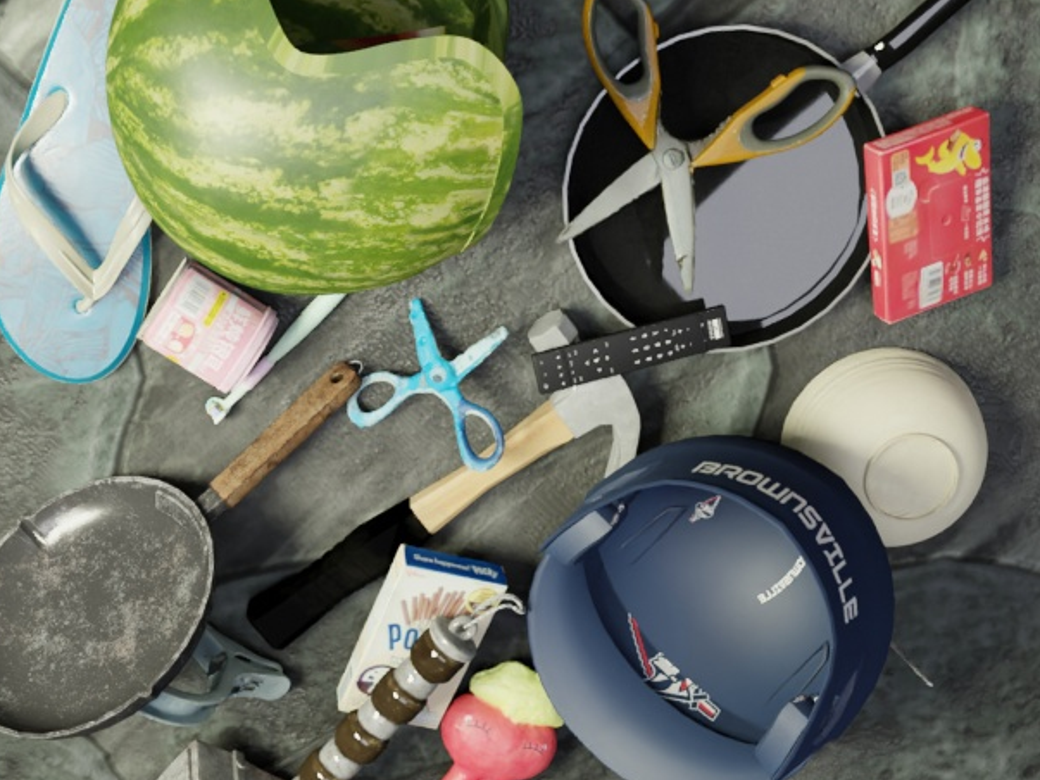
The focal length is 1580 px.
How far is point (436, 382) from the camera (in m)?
1.111
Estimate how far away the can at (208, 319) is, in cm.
109.1
